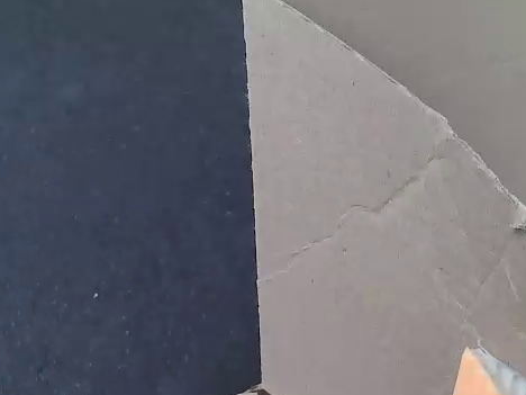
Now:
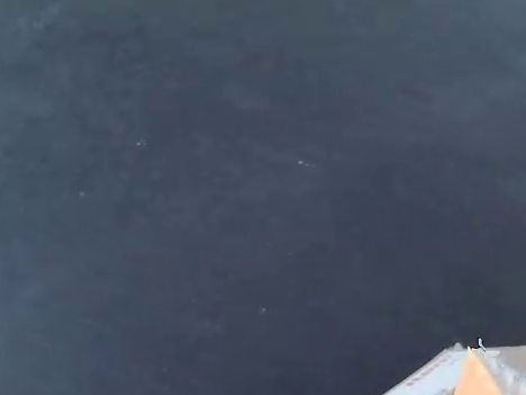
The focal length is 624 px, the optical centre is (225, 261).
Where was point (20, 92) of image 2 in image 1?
out of view
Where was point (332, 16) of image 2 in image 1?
out of view
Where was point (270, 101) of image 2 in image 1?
out of view
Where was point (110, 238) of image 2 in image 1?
[168, 43]
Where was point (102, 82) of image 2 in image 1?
out of view
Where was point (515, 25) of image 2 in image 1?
out of view
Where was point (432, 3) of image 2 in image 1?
out of view
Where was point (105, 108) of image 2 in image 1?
out of view
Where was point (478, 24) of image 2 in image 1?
out of view
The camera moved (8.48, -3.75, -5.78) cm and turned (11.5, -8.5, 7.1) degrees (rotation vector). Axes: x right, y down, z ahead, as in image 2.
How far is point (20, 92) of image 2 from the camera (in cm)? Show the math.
In image 1: out of view, so can't triangulate
Estimated depth ≈ 49.1 cm
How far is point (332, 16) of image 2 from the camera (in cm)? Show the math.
In image 1: out of view, so can't triangulate
Estimated depth ≈ 54.3 cm
